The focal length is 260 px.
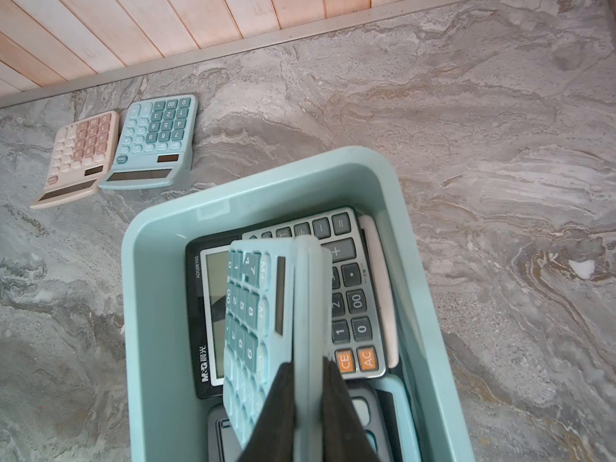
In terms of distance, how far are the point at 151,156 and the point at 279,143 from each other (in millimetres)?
186

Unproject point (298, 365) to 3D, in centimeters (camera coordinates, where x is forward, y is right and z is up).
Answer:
(8.3, -0.3, -4.0)

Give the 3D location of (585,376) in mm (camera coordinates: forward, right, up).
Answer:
(249, 268, -131)

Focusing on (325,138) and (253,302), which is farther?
(325,138)

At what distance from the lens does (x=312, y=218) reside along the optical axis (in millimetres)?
238

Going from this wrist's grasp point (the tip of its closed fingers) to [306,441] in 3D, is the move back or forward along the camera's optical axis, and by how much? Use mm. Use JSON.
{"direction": "back", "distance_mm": 21}

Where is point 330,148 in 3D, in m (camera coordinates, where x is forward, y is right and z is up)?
(0.339, 0.029, 0.101)

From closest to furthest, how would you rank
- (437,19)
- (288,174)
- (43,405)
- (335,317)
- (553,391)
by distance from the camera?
(288,174)
(335,317)
(553,391)
(437,19)
(43,405)

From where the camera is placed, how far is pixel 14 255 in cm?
43.4

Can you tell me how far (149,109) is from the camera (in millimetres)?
393

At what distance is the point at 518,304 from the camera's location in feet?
0.880

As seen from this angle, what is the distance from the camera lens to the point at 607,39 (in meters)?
0.286

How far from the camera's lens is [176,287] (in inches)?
9.58

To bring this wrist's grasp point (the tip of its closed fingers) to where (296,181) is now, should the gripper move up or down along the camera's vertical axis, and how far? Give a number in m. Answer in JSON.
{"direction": "up", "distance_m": 0.084}

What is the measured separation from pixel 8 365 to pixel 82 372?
0.476 ft

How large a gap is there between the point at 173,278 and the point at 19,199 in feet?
1.455

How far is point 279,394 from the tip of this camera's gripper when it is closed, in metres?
0.024

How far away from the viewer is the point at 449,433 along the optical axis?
5.77 inches

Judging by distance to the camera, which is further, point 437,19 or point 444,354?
point 437,19

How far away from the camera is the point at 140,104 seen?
403mm

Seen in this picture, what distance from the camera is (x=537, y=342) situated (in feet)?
0.854

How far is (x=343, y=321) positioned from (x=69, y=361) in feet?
1.393

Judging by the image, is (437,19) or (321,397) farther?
(437,19)

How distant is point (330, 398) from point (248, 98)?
15.37 inches

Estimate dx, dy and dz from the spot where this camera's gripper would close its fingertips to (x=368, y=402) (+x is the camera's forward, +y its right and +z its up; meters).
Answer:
(0.105, 0.046, -0.074)

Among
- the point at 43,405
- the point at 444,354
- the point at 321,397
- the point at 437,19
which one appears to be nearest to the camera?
the point at 321,397

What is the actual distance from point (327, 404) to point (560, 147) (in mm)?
367
